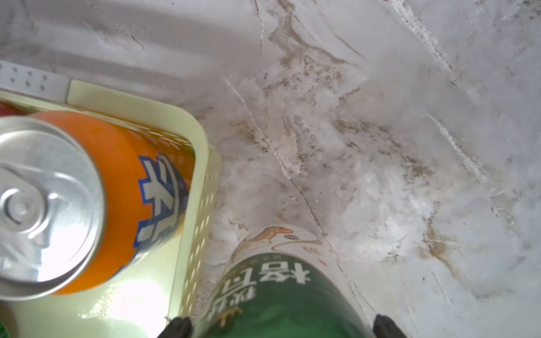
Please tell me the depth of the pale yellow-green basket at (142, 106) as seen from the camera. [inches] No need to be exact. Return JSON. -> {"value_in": 5}
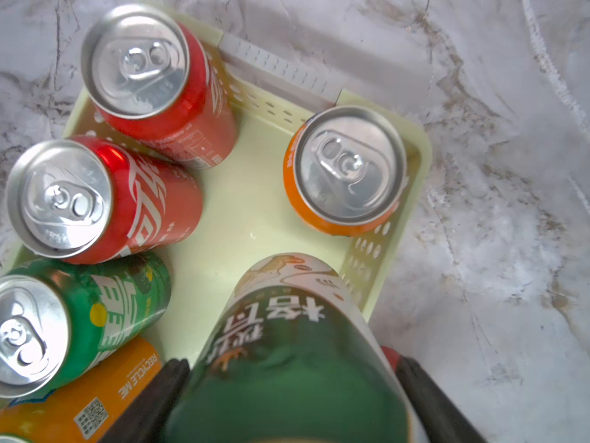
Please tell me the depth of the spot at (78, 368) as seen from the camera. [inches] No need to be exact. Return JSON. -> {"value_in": 6}
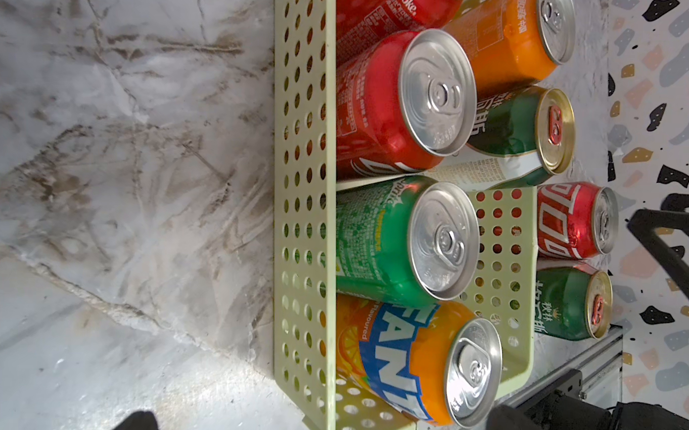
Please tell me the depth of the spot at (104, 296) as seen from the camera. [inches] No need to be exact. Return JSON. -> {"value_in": 7}
